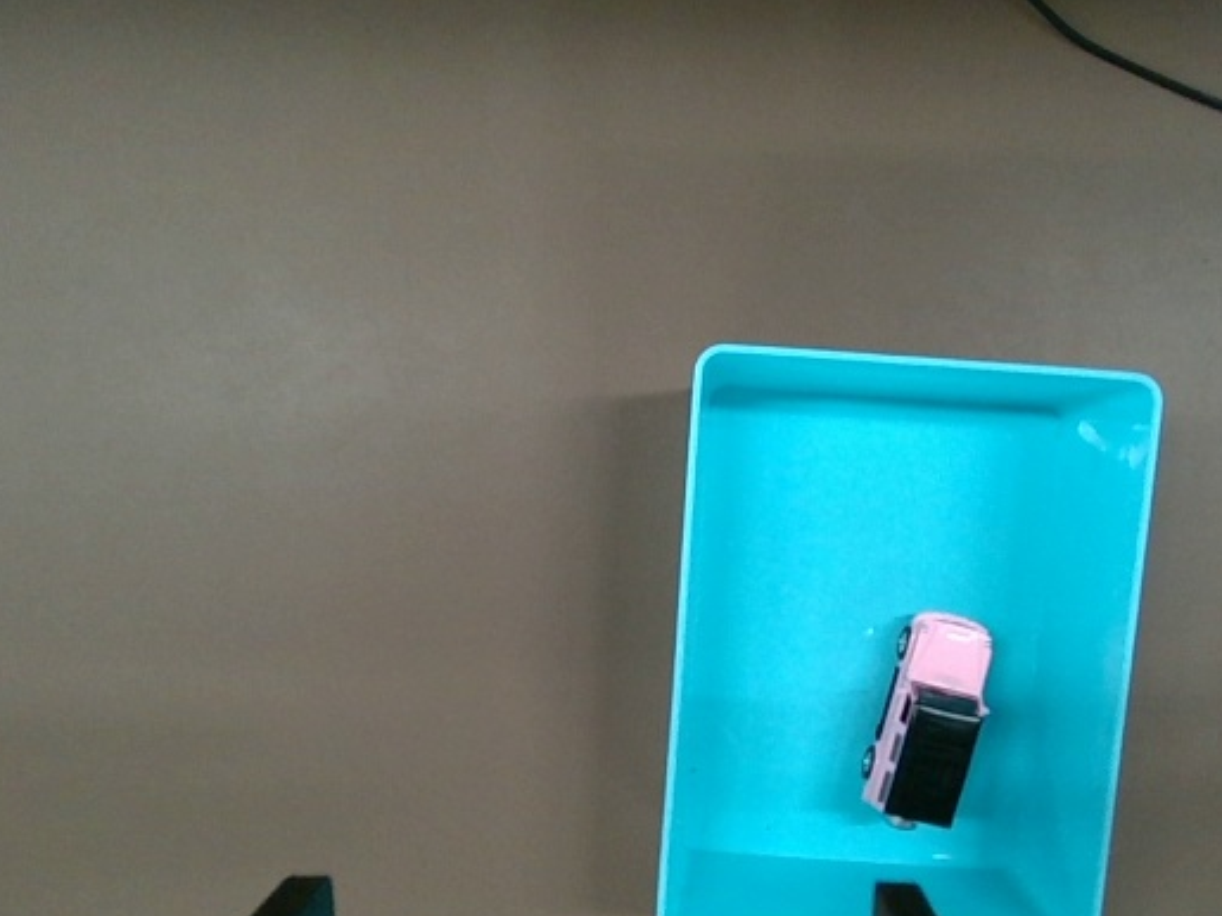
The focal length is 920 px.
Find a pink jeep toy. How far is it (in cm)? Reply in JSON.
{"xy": [917, 765], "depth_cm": 53.5}
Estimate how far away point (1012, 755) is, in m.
0.588
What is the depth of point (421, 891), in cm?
60.2
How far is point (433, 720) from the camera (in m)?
0.591
